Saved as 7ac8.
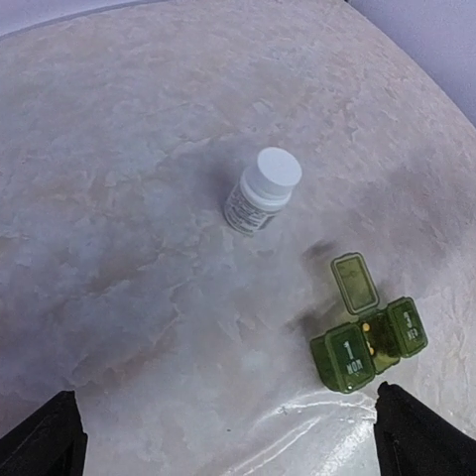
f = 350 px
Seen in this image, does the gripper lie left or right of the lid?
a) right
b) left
b
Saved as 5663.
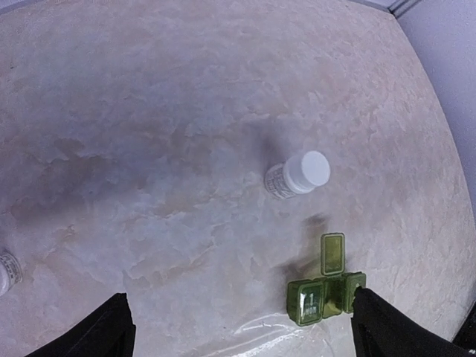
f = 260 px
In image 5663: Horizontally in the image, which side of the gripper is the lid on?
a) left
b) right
b
